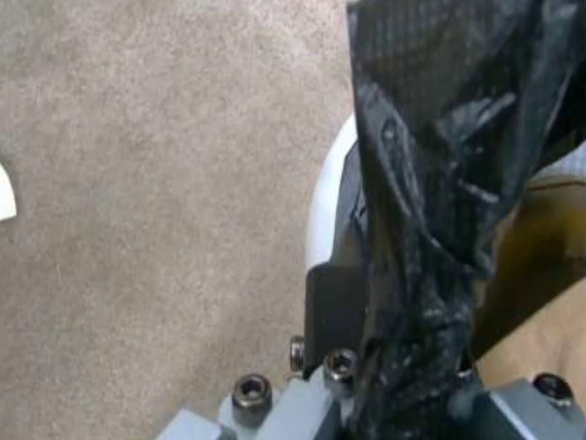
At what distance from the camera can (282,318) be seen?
0.495 m

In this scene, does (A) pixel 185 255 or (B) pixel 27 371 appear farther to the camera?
(A) pixel 185 255

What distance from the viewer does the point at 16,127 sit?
0.454 metres

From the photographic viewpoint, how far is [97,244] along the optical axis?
0.443 m

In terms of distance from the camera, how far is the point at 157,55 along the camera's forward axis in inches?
21.77

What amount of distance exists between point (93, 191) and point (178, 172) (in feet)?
0.284

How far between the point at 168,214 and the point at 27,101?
0.507 ft

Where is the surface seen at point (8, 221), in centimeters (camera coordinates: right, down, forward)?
(-25.1, 0.2, 41.9)

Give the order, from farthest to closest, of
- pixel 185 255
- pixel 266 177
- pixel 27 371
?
pixel 266 177 > pixel 185 255 > pixel 27 371

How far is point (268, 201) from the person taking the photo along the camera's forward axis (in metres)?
0.543

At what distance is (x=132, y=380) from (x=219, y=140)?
22.9cm

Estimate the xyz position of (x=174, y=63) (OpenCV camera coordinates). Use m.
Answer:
(-0.139, -0.138, 0.558)

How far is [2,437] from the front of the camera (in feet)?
1.179

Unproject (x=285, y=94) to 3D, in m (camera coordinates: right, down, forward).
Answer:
(-0.009, -0.126, 0.618)

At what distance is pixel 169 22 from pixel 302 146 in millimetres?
196

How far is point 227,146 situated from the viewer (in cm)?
54.6

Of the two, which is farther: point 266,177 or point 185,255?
point 266,177

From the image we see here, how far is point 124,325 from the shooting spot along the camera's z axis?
0.426 m

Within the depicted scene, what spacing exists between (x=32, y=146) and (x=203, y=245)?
17.2 cm

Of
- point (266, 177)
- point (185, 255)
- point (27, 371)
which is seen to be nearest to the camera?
point (27, 371)

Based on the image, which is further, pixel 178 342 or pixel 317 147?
pixel 317 147

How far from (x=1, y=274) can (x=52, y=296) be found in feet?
0.135

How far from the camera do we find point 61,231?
1.427 feet
